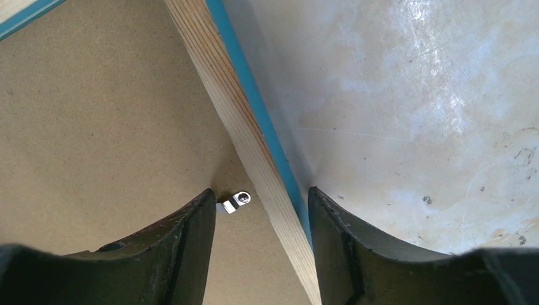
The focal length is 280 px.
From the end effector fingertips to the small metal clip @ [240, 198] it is 0.018 m.
